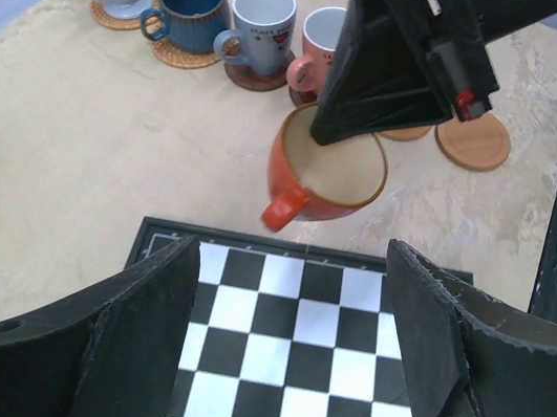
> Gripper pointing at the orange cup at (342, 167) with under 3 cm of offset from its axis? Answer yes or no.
no
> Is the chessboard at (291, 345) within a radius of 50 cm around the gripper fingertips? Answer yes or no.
yes
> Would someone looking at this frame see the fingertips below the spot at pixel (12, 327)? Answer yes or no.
No.
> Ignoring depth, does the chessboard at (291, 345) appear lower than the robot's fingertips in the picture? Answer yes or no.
Yes.
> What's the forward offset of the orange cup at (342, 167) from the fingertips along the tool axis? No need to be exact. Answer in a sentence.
Measured along the approach axis, the fingertips are short of the orange cup at (342, 167) by 9 cm.
